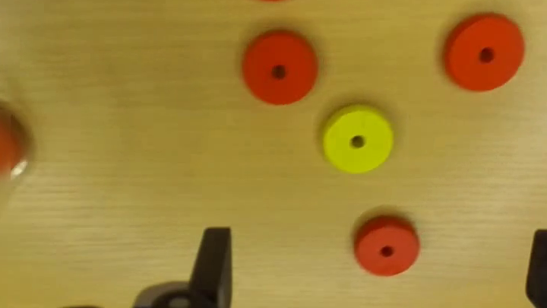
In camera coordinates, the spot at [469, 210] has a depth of 32 cm.
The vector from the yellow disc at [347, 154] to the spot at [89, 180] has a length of 15 cm.
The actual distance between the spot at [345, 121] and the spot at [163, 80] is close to 10 cm.
